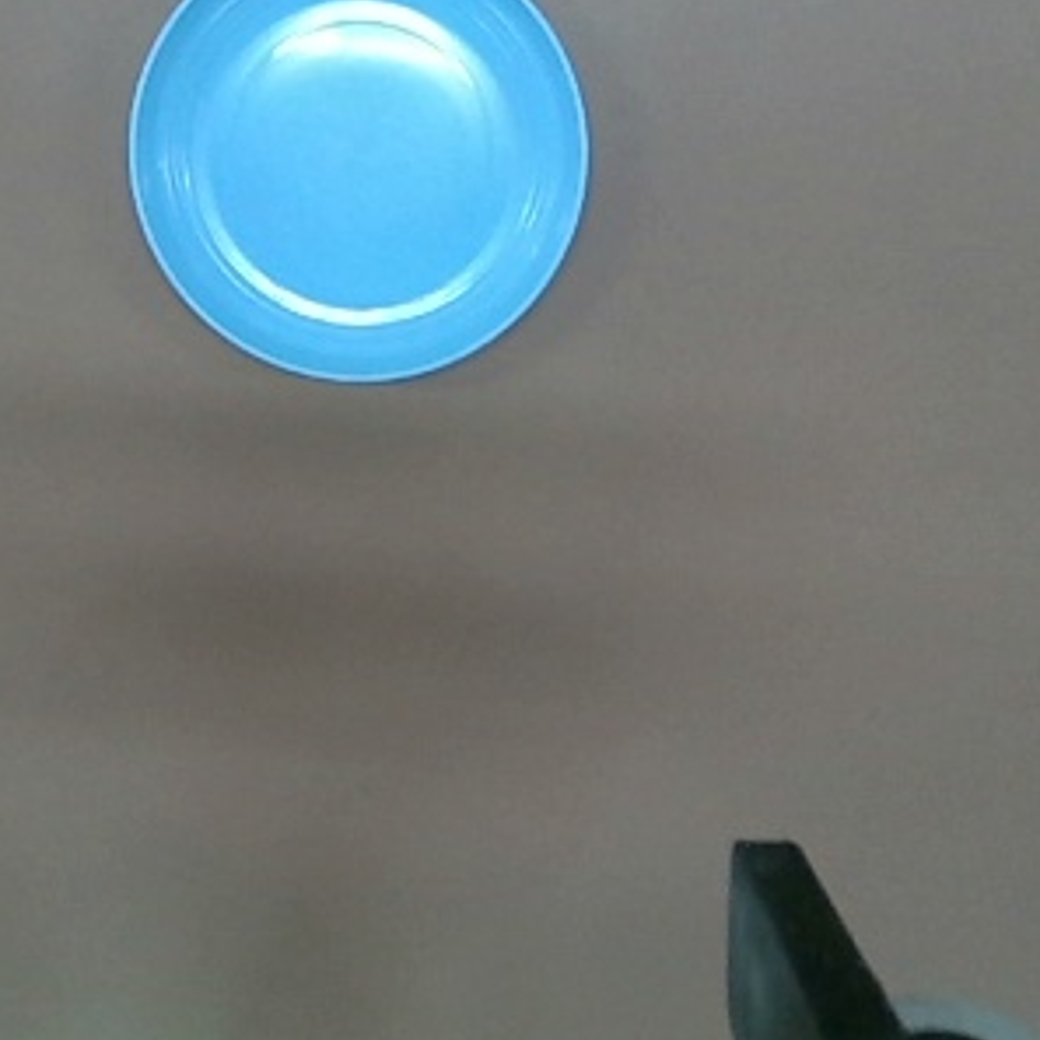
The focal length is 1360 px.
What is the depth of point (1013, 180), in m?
0.62
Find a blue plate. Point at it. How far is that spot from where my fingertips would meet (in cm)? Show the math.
Where the fingertips would meet: at (335, 871), depth ≈ 16.4 cm
Blue plate: at (358, 152), depth ≈ 60.1 cm
Forward = object depth - fingertip depth = 60.1 - 16.4 = 43.7 cm
Right of the fingertips ≈ -1.7 cm
Down from the fingertips ≈ -15.3 cm
Total distance = sqrt(forward^2 + right^2 + down^2) = sqrt(43.7^2 + (-1.7)^2 + (-15.3)^2) = 46.3 cm
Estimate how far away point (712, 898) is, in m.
0.68
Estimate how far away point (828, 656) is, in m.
0.66
